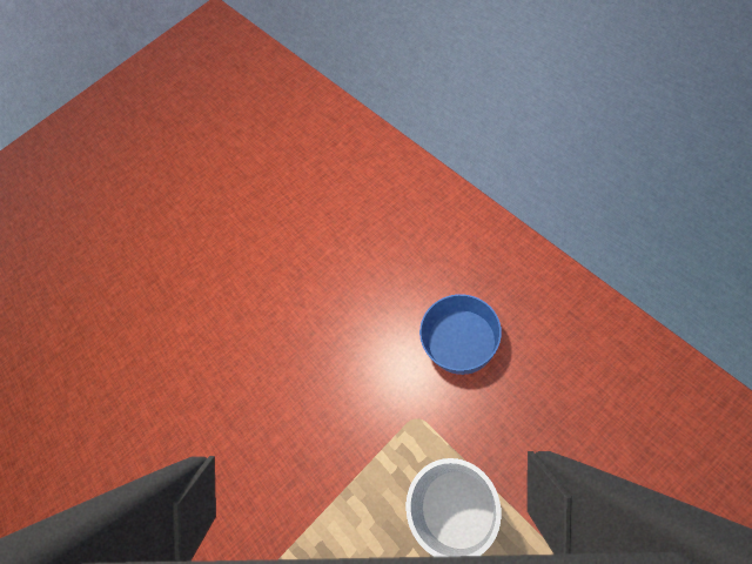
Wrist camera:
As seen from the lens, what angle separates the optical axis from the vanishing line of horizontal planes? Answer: About 62°.
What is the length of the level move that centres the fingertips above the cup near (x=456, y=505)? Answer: About 0.3 cm.
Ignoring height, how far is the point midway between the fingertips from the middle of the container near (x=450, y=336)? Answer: About 14.8 cm.
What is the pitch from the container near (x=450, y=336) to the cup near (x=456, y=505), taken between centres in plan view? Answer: About 15.1 cm.
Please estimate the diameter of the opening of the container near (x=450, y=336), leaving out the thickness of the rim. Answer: About 7.2 cm.
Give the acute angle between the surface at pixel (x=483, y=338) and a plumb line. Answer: About 90°.
